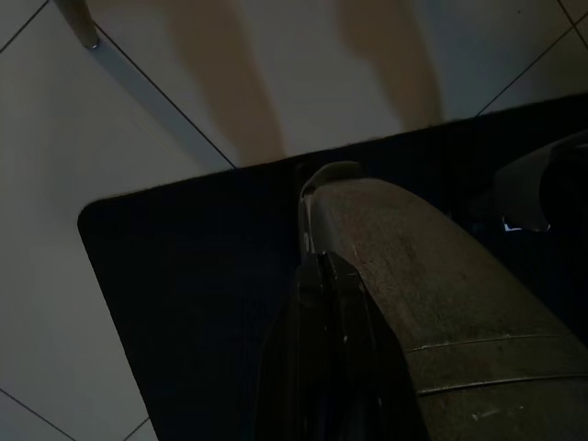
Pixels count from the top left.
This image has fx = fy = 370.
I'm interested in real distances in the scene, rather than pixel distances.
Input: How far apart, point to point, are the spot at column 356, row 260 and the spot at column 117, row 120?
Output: approx 580 millimetres
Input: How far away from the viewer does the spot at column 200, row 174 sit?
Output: Maybe 619 millimetres.
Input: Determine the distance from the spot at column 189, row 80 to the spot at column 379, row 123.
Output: My estimate is 317 millimetres.
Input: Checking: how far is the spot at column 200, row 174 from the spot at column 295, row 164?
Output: Somewhere around 161 millimetres.
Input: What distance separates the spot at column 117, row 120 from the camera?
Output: Roughly 591 millimetres.
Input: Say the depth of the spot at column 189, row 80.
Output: I'd say 582 millimetres.
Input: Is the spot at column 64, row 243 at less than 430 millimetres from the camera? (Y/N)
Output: N
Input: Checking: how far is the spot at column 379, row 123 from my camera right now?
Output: Its depth is about 627 millimetres.
